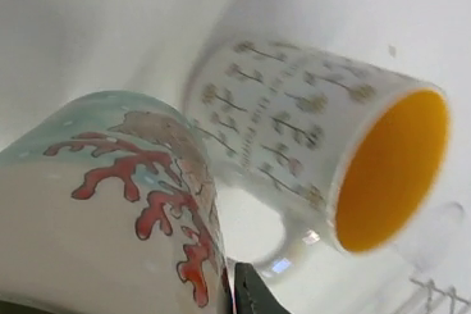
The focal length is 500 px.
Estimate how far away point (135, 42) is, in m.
0.259
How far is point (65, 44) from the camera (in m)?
0.239
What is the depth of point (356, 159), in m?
0.267
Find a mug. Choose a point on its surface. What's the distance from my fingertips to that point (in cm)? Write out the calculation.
Where the fingertips would meet: pixel (212, 275), depth ~ 14.9 cm
Mug: pixel (334, 139), depth ~ 21.1 cm
Forward = object depth - fingertip depth = 21.1 - 14.9 = 6.2 cm
Right of the fingertips ~ 5.2 cm
Down from the fingertips ~ -4.9 cm
Straight-line distance = sqrt(forward**2 + right**2 + down**2) = sqrt(6.2**2 + 5.2**2 + (-4.9)**2) = 9.5 cm
